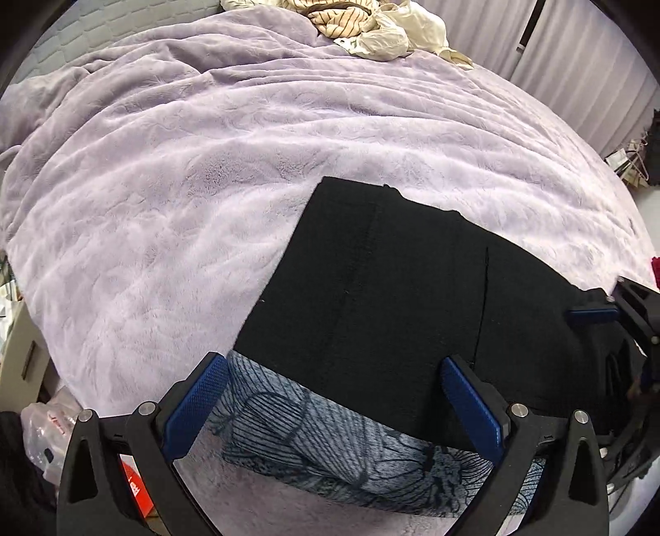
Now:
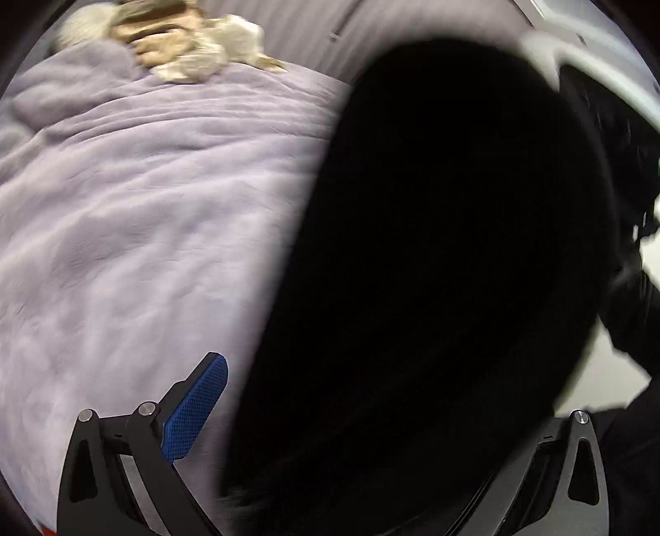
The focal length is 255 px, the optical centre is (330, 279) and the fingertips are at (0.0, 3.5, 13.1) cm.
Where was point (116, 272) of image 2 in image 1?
[251, 197]
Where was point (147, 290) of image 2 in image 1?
[275, 222]
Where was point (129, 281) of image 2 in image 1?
[260, 208]
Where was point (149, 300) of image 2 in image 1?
[272, 233]
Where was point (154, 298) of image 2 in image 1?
[278, 232]
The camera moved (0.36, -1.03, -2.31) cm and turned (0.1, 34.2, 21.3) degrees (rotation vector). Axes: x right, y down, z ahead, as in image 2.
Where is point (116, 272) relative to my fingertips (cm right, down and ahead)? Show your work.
Same point in image 1: (251, 197)
Lens distortion: too large to triangulate
Depth ≈ 11.1 cm
Right of the camera ≈ -12.6 cm
Down from the camera ≈ -0.4 cm
From the fingertips = (right, down, depth) − fingertips = (-12.6, -0.4, 11.1) − (0.0, 3.5, 13.1) = (-12.6, -3.9, -2.0) cm
Would closing now pinch that exact spot? no
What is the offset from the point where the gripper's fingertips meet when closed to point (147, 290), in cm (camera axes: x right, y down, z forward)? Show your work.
Same point in image 1: (275, 222)
Lens distortion: too large to triangulate
Depth ≈ 11.6 cm
Right of the camera ≈ -10.3 cm
Down from the camera ≈ 0.6 cm
From the fingertips = (right, down, depth) − fingertips = (-10.3, 0.6, 11.6) − (0.0, 3.5, 13.1) = (-10.3, -2.9, -1.5) cm
Would closing now pinch that exact spot? no
